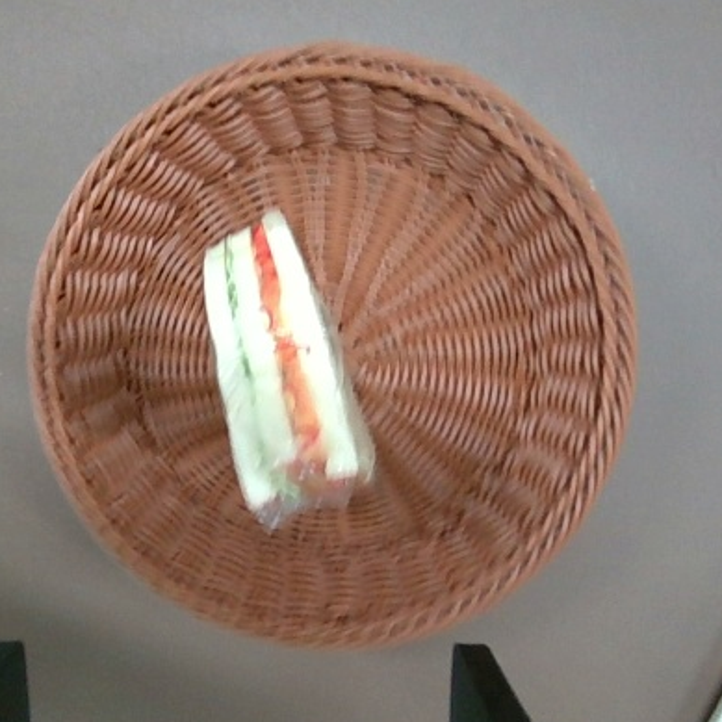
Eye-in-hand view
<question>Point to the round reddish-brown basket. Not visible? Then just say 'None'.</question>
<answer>x=496, y=268</answer>
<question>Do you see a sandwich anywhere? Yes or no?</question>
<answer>yes</answer>
